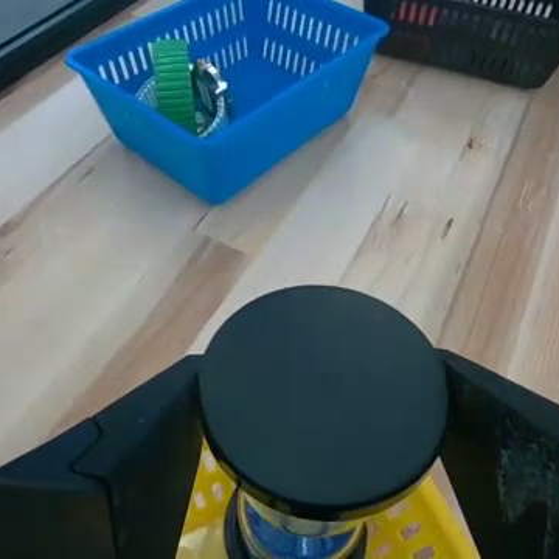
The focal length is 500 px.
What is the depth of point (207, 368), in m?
0.092
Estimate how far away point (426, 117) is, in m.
0.334
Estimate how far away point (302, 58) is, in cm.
34.0
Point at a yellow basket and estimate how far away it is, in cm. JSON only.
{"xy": [415, 533], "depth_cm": 14.4}
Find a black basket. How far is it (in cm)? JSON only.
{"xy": [505, 41], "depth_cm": 32.9}
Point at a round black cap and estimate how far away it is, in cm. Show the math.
Location: (325, 390)
Opposite edges: (202, 402), (446, 402)
Size in pixels = 446 − 202 = 244 px
Real size ≈ 4.2 cm
Depth = focal length × real size ÷ size in pixels = 500 × 4.2 ÷ 244 = 8.6 cm
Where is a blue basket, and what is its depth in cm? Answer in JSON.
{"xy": [291, 47], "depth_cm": 34.1}
